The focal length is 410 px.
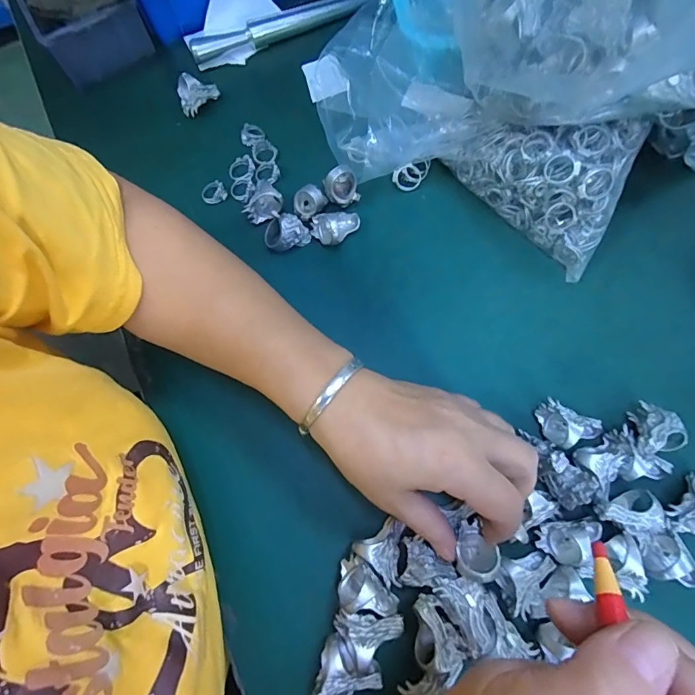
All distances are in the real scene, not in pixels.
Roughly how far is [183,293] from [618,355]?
0.303m

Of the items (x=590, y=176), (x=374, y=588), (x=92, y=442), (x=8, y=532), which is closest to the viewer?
(x=8, y=532)

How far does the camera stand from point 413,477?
207mm

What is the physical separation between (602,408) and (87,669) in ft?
1.054

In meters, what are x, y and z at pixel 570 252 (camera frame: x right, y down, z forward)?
(0.171, -0.073, 0.316)

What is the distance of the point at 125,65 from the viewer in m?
0.433

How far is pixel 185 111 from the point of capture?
0.396m

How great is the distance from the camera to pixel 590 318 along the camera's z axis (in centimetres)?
31.4

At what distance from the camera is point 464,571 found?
0.234m

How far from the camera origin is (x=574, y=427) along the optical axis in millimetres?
264

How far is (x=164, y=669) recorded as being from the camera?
0.631 ft

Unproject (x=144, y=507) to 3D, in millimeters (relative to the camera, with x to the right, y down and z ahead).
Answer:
(-103, 81, 209)

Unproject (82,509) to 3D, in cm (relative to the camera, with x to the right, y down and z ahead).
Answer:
(-11.6, 7.1, 18.1)

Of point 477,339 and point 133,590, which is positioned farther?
point 477,339

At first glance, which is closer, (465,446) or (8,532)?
(8,532)

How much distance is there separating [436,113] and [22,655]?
414 mm

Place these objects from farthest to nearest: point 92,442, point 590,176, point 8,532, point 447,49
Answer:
1. point 447,49
2. point 590,176
3. point 92,442
4. point 8,532

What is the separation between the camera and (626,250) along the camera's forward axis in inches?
12.77

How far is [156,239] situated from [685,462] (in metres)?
0.363

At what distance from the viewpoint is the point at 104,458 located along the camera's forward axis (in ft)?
0.633

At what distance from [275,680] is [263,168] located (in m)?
0.380

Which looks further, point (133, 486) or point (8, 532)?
point (133, 486)
